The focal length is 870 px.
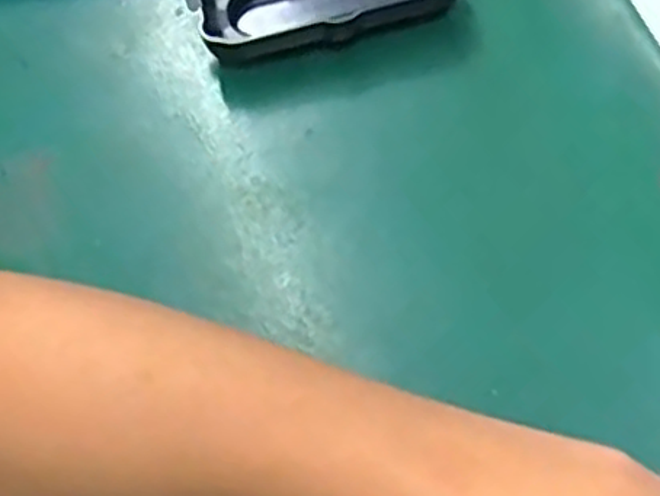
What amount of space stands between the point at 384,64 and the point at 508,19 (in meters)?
0.06

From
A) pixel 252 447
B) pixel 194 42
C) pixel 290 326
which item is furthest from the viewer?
pixel 194 42

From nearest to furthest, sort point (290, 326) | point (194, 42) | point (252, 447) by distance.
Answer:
point (252, 447) → point (290, 326) → point (194, 42)

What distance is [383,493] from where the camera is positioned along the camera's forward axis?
0.25m

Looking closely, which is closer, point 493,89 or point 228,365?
point 228,365

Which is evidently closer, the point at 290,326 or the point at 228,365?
the point at 228,365

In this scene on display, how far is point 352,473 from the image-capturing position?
0.25m

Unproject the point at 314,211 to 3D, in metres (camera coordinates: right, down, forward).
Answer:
(-0.006, -0.014, 0.340)

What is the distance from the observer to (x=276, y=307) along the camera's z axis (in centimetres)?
32.6

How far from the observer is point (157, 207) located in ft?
1.12

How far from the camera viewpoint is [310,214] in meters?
0.34

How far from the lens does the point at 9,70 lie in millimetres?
372

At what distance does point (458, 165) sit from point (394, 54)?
6.0 centimetres

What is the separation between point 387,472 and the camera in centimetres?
25.0

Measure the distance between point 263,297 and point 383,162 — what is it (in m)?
0.07

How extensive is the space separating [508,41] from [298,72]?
89mm

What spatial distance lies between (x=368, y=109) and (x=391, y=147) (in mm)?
20

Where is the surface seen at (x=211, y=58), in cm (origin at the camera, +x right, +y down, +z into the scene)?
(-5.1, -8.1, 37.2)

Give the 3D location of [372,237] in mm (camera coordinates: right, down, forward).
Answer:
(16, -4, 333)

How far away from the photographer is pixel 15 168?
13.92 inches

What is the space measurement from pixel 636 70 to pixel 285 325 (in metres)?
0.17

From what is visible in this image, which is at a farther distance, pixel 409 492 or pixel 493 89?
pixel 493 89

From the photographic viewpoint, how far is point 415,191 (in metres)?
0.34
